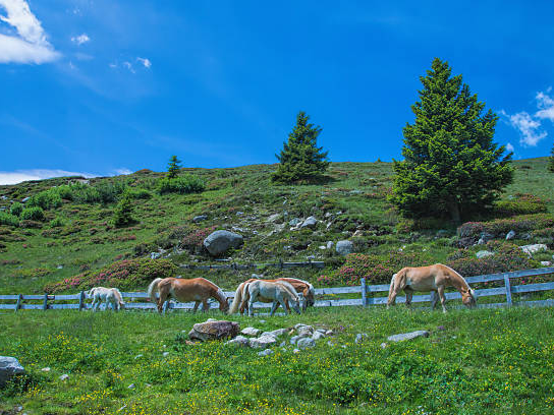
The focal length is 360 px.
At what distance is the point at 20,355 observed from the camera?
353 inches

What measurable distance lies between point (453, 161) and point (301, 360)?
2215cm

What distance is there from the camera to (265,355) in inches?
316

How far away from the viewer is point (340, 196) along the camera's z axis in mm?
37407

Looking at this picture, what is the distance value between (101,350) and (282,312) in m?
7.25

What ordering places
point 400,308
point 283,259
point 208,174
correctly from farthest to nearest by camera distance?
1. point 208,174
2. point 283,259
3. point 400,308

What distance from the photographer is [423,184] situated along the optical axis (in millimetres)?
24938

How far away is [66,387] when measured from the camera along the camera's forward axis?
23.3 feet

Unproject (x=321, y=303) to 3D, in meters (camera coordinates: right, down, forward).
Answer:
(1.78, 3.87, 14.28)

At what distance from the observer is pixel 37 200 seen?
189 feet

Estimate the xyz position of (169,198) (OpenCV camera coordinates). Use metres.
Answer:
(-17.20, -1.38, 56.84)

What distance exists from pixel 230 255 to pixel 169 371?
2028 cm

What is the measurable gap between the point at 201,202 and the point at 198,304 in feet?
118

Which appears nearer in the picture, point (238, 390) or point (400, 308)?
point (238, 390)

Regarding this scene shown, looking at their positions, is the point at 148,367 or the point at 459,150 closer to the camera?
the point at 148,367

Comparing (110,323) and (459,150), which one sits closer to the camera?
(110,323)

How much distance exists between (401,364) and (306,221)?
24018mm

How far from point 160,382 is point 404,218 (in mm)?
24376

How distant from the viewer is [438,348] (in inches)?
291

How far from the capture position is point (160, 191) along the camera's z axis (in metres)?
61.1

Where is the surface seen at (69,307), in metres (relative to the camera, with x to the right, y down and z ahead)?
(-11.71, 5.67, 20.06)

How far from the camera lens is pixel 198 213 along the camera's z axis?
4156cm

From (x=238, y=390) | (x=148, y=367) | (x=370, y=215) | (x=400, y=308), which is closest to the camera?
(x=238, y=390)
